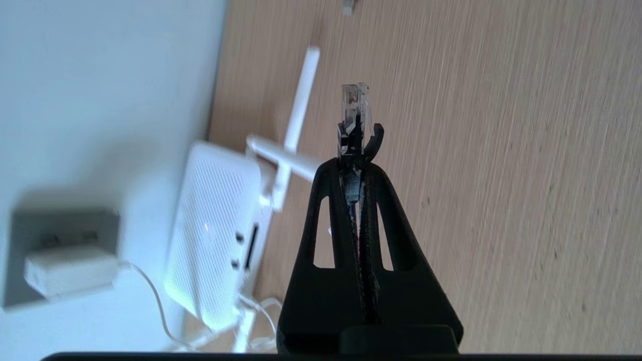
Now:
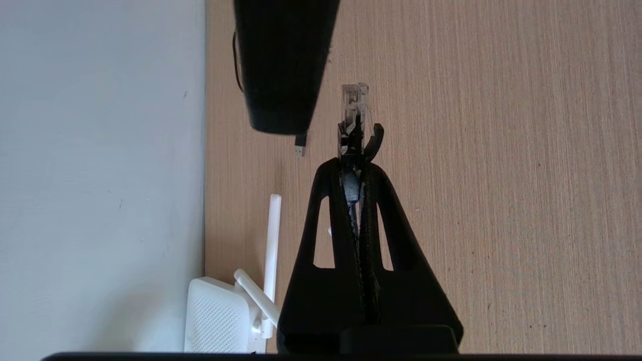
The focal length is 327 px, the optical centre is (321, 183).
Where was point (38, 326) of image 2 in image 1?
[18, 140]
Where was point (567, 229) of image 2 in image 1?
out of view
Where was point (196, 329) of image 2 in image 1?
[195, 195]
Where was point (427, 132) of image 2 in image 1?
out of view
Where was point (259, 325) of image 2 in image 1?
[268, 194]
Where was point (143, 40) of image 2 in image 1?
out of view
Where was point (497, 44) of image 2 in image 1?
out of view
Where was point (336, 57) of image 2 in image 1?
out of view
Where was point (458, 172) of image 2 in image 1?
[549, 36]
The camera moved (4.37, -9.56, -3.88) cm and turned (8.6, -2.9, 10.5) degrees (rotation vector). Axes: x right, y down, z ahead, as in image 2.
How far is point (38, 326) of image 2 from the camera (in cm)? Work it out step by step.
Same point in image 1: (18, 140)
Lens distortion: small
Without the rotation = (18, 140) rotated by (-8.6, 2.9, -10.5) degrees = (48, 242)
Parallax in y = 242 - 326 = -84 px
Pixels from centre = 242 - 183 = 59 px
Depth = (focal length * move down - pixels from centre * move ahead) / parallax = (327 * (-9.56) - 59 * (-3.88)) / (-84) = (-3126.12 - (-228.92)) / (-84) = -2897.2 / (-84) = 34.5 cm
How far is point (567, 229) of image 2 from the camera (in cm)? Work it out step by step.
Same point in image 1: out of view, so can't triangulate
Depth ~ 24.9 cm
